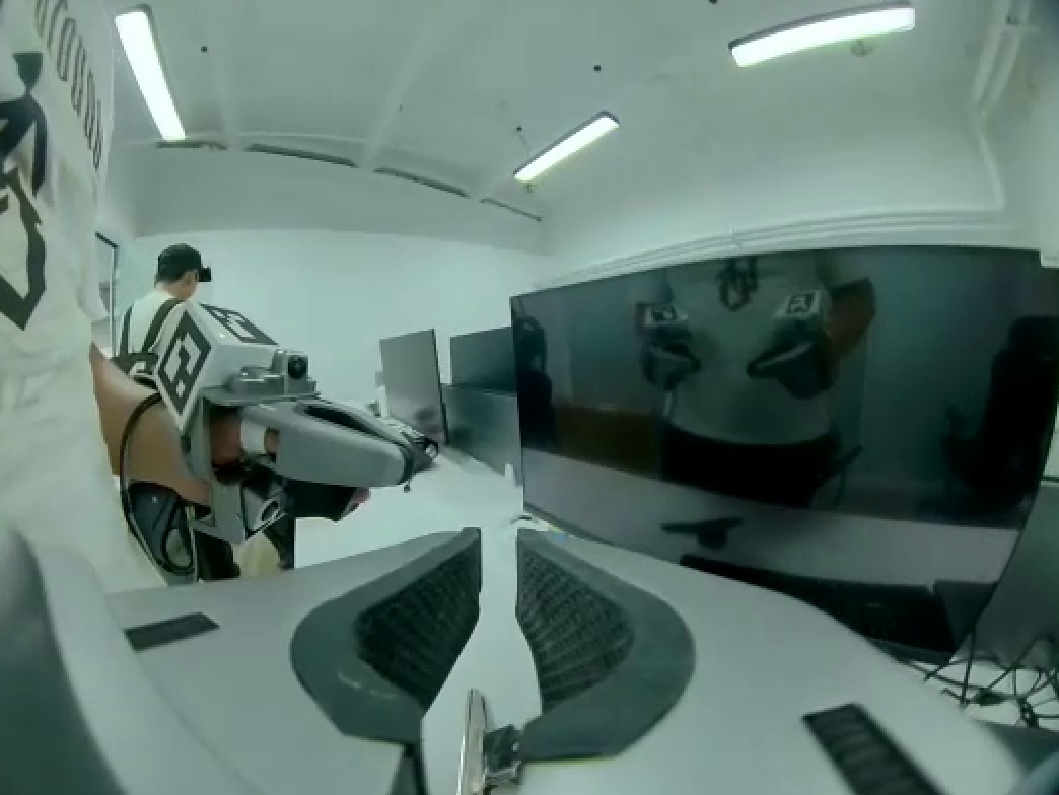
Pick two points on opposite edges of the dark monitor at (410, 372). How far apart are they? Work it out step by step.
Real span ≈ 35.4 cm
Edge pixels: (406, 335), (418, 429)
Apparent span = √((418 - 406)² + (429 - 335)²) = 95 px
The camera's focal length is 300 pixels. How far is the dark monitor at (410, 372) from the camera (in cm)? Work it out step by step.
Depth = focal length × real span / apparent span = 300 × 35.4 / 95 = 111.8 cm
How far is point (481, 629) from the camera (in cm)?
36.9
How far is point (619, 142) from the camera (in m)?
2.925
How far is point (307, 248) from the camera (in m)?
2.721
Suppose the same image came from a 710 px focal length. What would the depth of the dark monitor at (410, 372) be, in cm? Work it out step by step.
Depth = focal length × real span / apparent span = 710 × 35.4 / 95 = 264.6 cm
